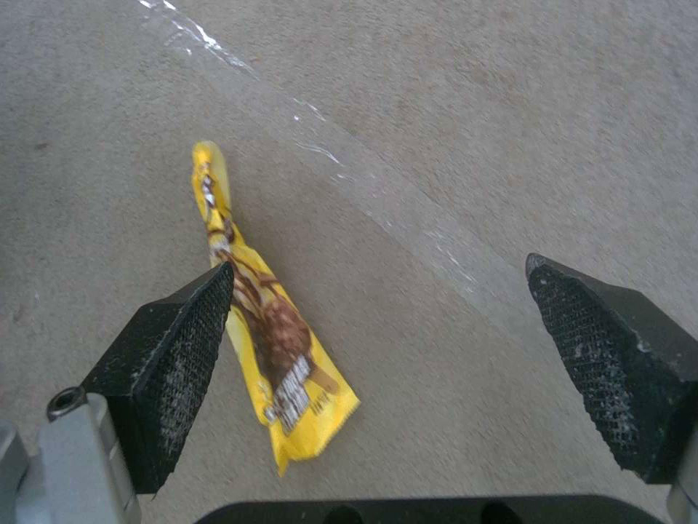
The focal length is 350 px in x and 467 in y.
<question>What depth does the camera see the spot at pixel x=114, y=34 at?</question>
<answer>35.8 centimetres.</answer>
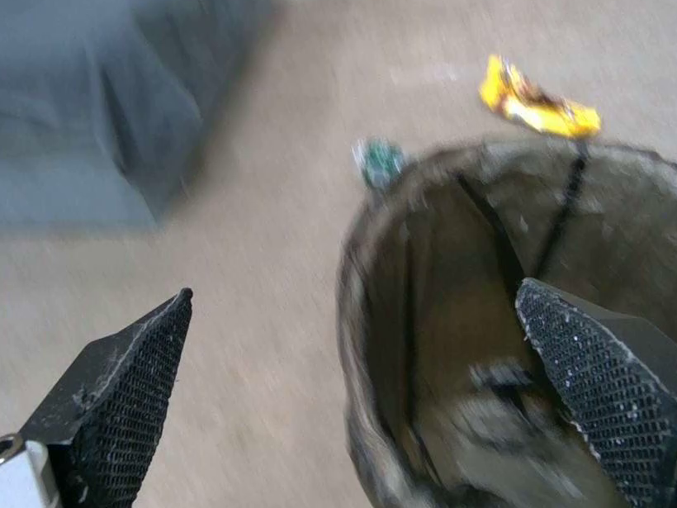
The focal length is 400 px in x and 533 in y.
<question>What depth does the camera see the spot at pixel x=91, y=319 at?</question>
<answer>66.2 centimetres.</answer>
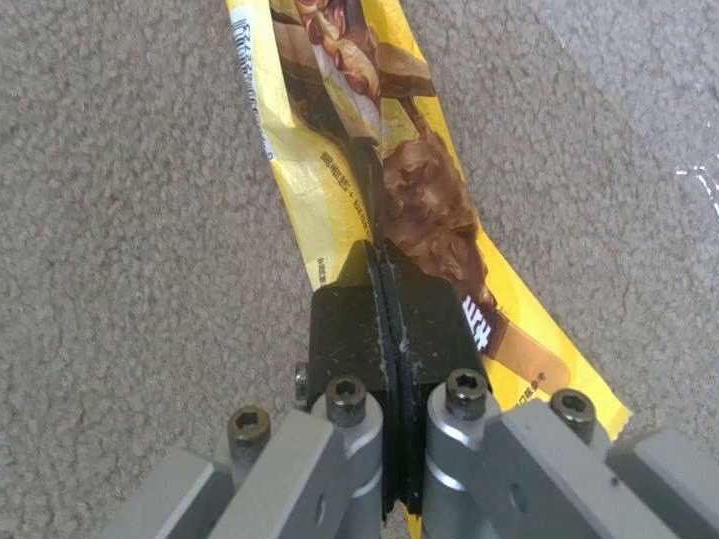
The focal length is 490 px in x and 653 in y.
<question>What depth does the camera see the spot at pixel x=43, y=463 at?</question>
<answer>12.7 centimetres.</answer>
